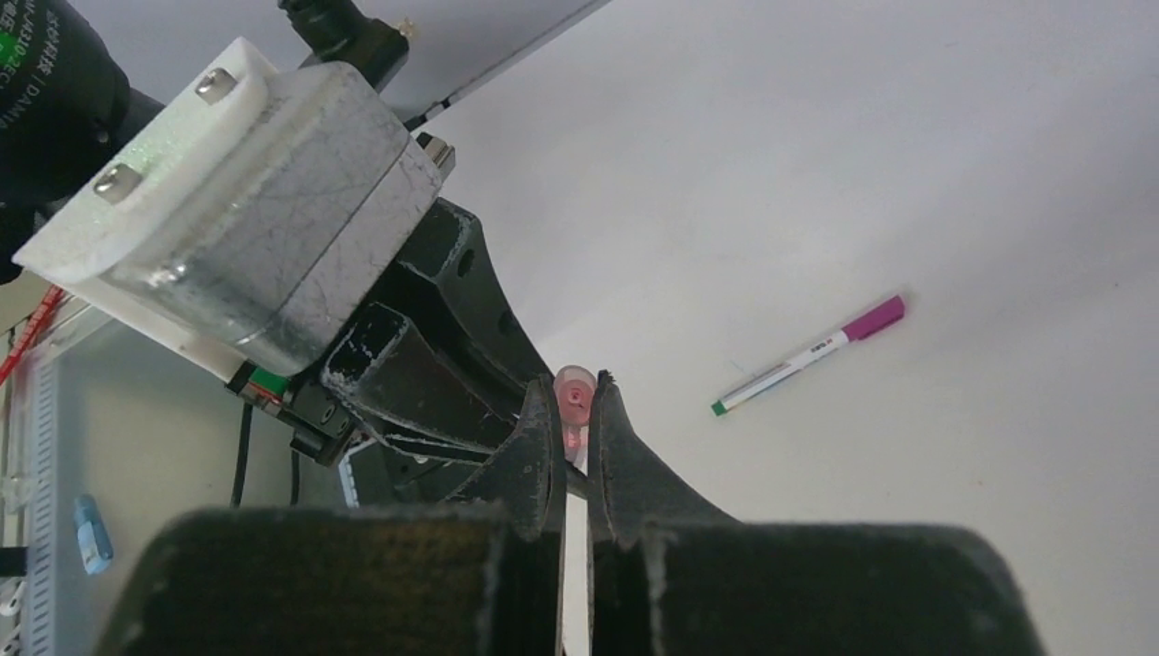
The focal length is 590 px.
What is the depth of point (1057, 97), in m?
0.388
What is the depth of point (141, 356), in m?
0.644
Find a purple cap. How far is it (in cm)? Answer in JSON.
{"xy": [887, 313], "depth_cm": 38.1}
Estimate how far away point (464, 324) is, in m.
0.165
